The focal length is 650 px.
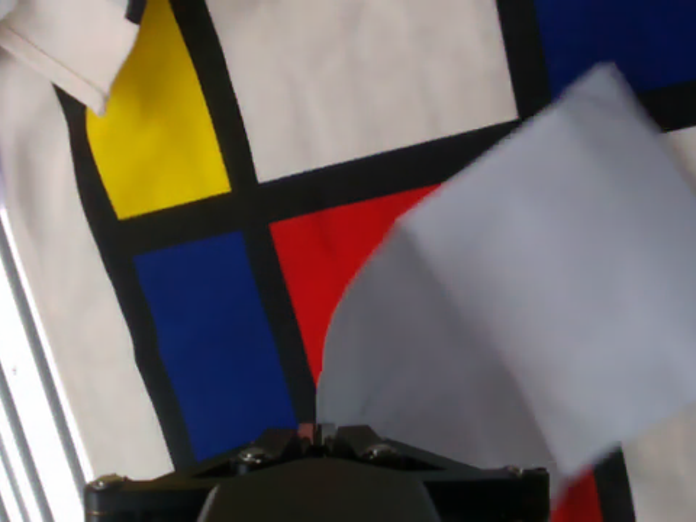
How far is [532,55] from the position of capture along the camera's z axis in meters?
0.38

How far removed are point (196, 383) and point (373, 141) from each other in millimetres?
210

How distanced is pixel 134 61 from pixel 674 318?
365 mm

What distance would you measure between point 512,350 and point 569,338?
0.03 meters

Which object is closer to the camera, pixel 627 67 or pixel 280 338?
pixel 627 67

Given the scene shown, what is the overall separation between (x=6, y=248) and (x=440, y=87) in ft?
1.05

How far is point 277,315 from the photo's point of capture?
0.44 m

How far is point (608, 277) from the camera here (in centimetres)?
37.9

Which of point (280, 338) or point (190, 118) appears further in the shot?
point (280, 338)

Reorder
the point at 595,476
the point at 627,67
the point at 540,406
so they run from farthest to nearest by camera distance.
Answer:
the point at 595,476
the point at 540,406
the point at 627,67

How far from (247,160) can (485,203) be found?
15.1cm

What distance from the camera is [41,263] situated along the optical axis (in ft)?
1.50

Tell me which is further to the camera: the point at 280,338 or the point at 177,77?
the point at 280,338

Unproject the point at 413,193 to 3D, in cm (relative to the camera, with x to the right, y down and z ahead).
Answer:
(4.1, -4.2, 40.6)

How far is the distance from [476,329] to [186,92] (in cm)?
23.2

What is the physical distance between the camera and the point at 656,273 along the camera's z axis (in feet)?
1.28

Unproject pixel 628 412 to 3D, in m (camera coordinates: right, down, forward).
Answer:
(0.169, 0.092, 0.404)

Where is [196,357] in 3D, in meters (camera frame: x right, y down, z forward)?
(-0.106, 0.067, 0.456)

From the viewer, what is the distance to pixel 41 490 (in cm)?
50.4

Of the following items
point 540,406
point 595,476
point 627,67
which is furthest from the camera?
point 595,476

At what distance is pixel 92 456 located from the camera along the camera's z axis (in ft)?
1.60

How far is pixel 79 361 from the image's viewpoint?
1.547ft

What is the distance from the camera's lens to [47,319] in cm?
46.8
